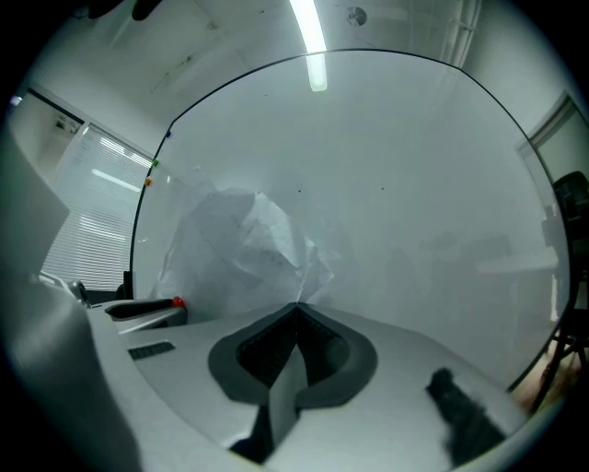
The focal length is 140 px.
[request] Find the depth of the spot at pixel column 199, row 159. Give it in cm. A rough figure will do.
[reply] Roughly 20 centimeters.
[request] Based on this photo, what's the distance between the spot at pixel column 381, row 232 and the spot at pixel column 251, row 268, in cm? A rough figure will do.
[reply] Roughly 12 centimeters in a straight line.
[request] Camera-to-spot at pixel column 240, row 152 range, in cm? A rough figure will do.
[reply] Close to 17 centimeters.
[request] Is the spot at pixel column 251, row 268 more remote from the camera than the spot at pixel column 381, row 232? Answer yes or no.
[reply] Yes
